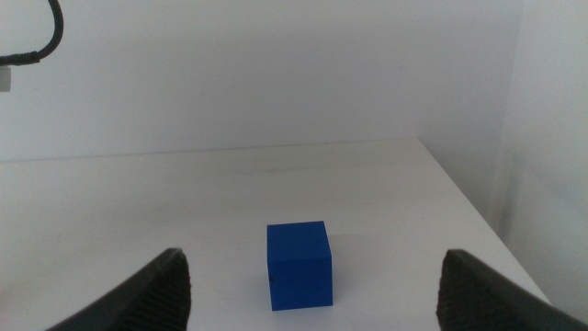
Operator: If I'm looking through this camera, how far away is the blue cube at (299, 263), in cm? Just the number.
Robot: 31.4
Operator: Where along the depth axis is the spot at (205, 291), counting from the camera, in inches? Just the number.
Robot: 14.2
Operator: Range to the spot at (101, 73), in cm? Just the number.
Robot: 61.2
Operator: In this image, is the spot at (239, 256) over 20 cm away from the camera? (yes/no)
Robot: yes
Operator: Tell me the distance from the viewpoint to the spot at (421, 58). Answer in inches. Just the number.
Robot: 23.9
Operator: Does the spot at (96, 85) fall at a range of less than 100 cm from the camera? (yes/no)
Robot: yes
